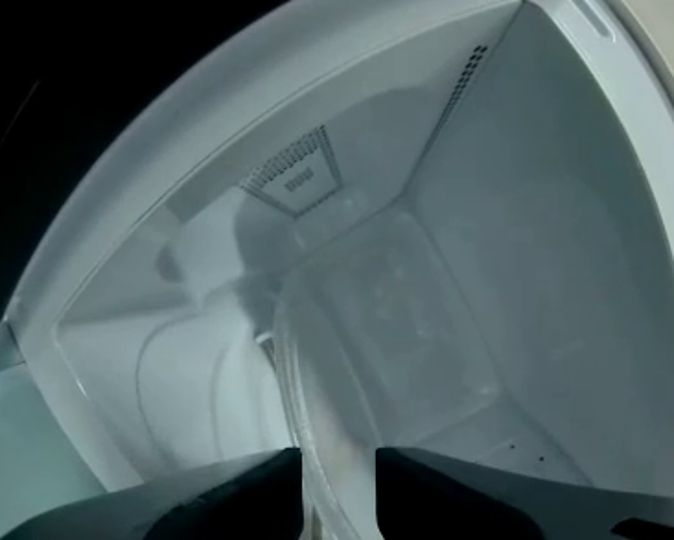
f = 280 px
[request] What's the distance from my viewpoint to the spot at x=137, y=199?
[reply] approximately 0.062 metres
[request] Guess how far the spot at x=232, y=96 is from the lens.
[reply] approximately 0.054 metres
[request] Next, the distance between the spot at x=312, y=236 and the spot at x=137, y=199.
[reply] approximately 0.231 metres
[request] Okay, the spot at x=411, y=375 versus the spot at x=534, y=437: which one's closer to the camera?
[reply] the spot at x=534, y=437
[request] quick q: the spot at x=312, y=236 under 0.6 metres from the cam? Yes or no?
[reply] yes
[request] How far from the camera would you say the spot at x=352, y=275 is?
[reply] approximately 0.316 metres
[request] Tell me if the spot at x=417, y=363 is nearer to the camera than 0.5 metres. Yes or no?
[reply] yes
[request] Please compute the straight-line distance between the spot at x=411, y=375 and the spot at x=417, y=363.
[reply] approximately 0.015 metres
